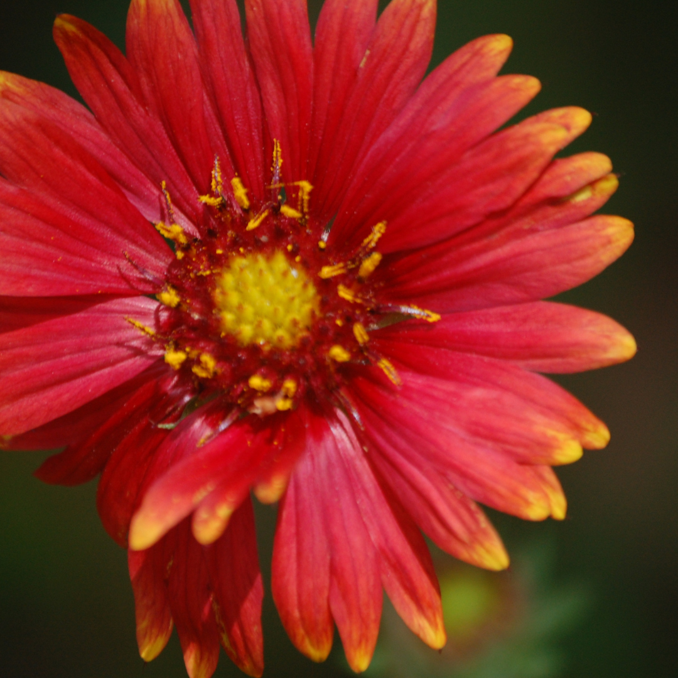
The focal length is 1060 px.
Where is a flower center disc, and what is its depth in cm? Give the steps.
Location: (265, 300)
Opposite edges: (218, 279), (312, 322)
Apparent span = sqrt((312 - 218)^2 + (322 - 279)^2) = 103 px
Real span: about 1.0 cm
Depth = focal length * real span / apparent span = 1060 * 1.0 / 103 = 10.3 cm
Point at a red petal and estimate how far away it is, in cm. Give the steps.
Location: (527, 336)
Opposite edges: (381, 330), (633, 342)
Apparent span = sqrt((633 - 381)^2 + (342 - 330)^2) = 252 px
Real span: about 2.2 cm
Depth = focal length * real span / apparent span = 1060 * 2.2 / 252 = 9.3 cm
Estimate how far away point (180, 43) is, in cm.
9.9
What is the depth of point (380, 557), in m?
0.09
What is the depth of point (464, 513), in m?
0.09
